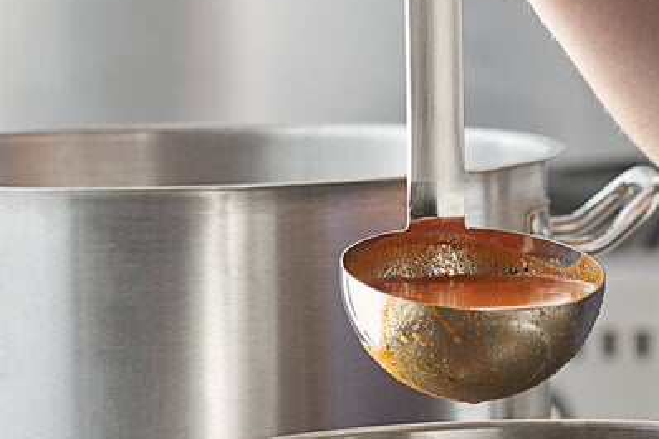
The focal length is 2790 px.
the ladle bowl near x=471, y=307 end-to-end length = 111 millimeters
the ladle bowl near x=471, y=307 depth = 1241 millimeters
